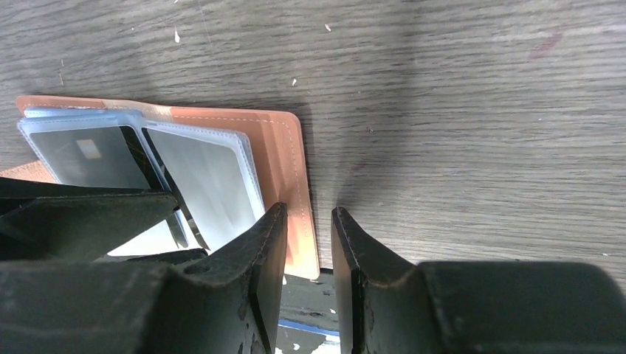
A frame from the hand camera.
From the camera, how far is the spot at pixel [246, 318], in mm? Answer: approx. 65 mm
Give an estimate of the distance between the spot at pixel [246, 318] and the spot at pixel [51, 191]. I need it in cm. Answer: approx. 12.7 cm
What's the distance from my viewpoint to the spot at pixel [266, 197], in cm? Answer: approx. 15.4 cm
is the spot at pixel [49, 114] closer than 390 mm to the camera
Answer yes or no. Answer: yes
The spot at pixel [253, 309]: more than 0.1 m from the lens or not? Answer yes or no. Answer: no
